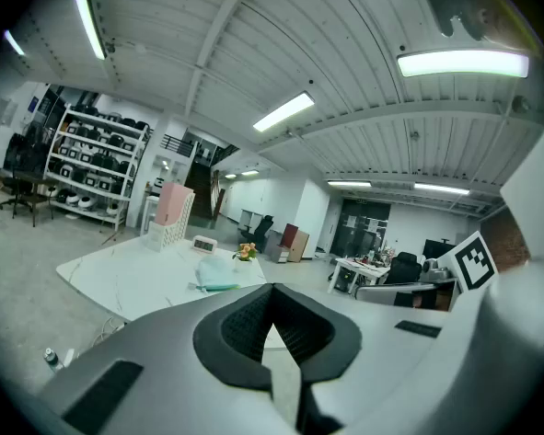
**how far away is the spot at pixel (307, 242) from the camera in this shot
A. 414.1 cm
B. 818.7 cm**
A

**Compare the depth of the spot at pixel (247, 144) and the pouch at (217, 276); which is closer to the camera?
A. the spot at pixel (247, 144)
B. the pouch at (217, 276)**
B

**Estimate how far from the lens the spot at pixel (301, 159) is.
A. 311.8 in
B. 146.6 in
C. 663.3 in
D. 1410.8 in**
B

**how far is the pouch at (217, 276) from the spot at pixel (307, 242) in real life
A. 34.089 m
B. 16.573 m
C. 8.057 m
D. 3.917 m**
D

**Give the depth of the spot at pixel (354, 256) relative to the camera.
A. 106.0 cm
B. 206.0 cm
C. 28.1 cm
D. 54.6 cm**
B

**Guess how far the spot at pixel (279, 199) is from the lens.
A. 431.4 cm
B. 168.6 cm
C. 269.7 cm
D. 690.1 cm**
A

